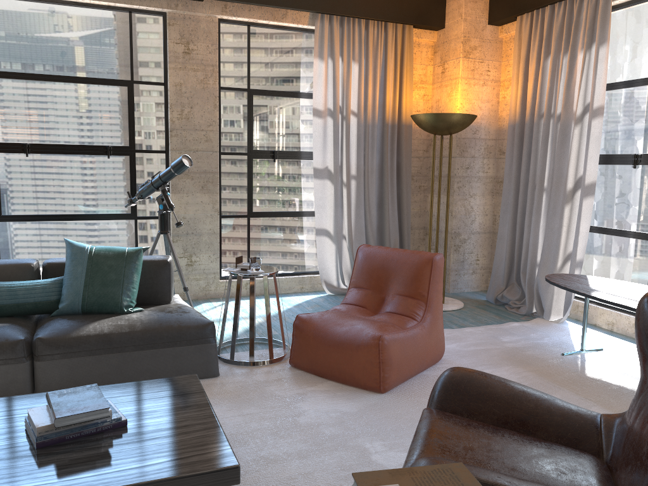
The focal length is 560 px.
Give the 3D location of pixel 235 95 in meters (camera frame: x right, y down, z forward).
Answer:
(-0.87, -1.44, 5.50)

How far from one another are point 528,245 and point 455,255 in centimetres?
91

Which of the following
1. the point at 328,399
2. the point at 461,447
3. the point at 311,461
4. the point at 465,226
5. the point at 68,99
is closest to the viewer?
the point at 461,447

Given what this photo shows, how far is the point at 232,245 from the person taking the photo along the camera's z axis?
5691mm

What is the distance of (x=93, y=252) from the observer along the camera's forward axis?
141 inches

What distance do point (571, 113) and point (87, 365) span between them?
4.23 metres

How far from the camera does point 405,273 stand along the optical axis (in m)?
3.82

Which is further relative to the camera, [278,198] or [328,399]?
[278,198]

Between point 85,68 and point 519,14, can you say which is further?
point 519,14

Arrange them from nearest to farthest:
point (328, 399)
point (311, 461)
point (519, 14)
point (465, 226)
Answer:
point (311, 461)
point (328, 399)
point (519, 14)
point (465, 226)

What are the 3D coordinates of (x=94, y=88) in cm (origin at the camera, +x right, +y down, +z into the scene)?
(-206, -138, 503)

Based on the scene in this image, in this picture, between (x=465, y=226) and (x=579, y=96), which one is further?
(x=465, y=226)

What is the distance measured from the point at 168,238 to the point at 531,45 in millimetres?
3760

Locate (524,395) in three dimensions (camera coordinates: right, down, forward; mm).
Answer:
(745, 567, 2082)

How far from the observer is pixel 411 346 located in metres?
3.49

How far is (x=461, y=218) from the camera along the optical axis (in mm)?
5973

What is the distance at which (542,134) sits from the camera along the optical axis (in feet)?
16.6

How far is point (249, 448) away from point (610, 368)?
259 centimetres

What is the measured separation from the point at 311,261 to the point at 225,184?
1235mm

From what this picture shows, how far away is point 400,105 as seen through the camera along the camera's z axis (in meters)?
5.96

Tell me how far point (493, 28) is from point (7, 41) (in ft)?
15.0

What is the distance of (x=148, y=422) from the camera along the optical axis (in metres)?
2.21

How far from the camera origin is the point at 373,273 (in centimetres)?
398
